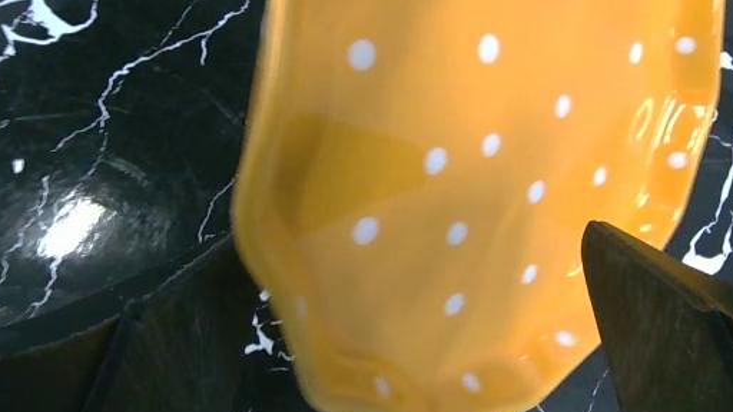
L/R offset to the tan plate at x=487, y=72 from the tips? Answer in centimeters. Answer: right 1.9 cm
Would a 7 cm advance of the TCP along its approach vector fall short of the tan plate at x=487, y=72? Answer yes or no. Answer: no
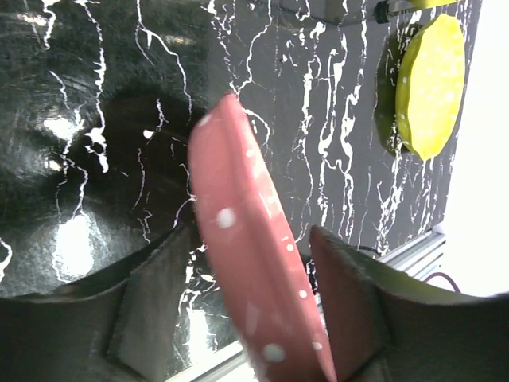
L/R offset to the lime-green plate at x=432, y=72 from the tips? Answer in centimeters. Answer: right 25.4 cm
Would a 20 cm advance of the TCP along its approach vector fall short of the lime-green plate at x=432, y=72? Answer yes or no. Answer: yes
